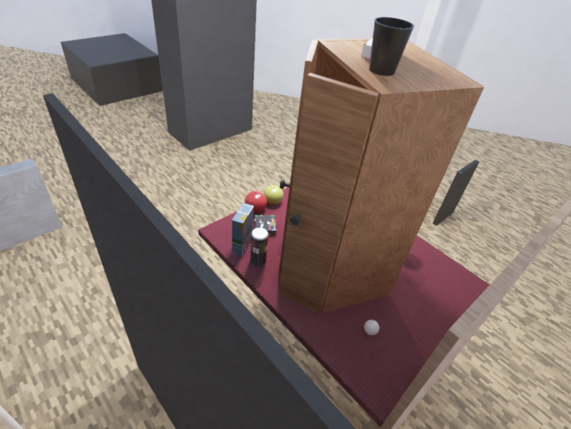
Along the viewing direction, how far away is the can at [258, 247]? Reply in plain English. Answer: I'd say 1182mm.
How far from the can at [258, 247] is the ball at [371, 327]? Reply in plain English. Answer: ~410mm
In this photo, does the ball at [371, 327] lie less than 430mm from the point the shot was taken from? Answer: No.
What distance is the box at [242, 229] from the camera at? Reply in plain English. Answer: Its depth is about 1189mm.
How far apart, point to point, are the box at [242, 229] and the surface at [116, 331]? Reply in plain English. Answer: I get 947mm.
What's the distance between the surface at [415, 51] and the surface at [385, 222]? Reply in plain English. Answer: 407mm
